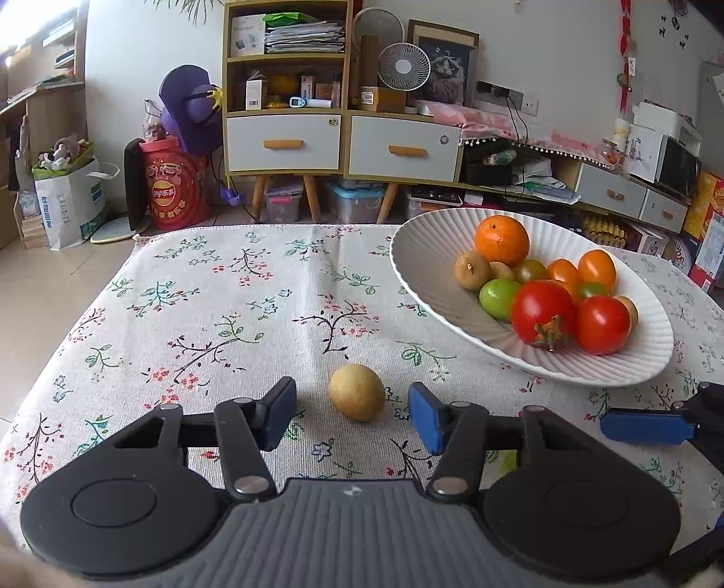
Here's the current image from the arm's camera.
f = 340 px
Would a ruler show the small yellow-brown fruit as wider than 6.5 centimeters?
no
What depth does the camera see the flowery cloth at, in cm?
Roughly 22 centimeters.
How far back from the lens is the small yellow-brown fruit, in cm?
I'd say 15 centimeters.
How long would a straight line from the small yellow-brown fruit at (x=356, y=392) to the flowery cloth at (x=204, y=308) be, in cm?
About 13 centimeters.
